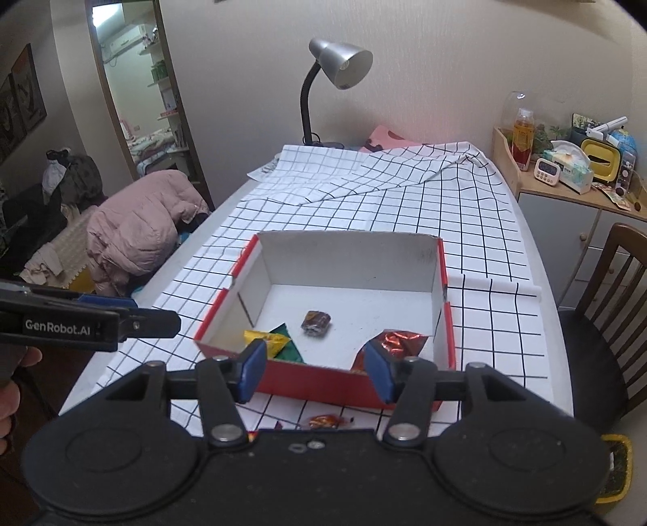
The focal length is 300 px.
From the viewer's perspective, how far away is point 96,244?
0.967 meters

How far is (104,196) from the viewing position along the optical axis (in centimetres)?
168.6

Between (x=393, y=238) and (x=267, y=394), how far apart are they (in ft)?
0.901

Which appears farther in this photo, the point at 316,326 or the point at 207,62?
the point at 207,62

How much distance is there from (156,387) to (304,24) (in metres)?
1.144

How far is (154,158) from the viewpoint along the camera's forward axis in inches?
119.91

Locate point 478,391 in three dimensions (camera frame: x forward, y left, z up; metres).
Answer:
(0.070, -0.044, -0.032)

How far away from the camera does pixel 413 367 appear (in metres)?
0.090

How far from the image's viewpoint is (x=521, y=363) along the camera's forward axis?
33.6 cm

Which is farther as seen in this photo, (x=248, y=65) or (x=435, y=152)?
(x=248, y=65)

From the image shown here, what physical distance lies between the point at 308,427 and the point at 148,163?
3622 millimetres

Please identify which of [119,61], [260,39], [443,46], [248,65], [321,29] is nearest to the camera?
[443,46]

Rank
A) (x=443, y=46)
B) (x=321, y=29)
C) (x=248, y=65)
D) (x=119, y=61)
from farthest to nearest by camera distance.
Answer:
(x=119, y=61)
(x=248, y=65)
(x=321, y=29)
(x=443, y=46)

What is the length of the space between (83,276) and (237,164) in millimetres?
1264

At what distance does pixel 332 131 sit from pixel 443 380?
1.114 meters

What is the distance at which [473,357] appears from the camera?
36.4cm

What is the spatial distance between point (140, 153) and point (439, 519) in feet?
12.939

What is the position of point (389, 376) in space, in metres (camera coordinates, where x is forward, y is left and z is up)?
(0.094, -0.024, -0.033)

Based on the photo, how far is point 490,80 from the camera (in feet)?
2.353

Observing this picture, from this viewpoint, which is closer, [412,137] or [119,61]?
[412,137]

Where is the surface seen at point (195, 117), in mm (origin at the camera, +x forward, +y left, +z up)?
(1146, 553, 712)

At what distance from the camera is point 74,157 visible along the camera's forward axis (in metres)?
1.425

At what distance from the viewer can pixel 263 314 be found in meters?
0.478
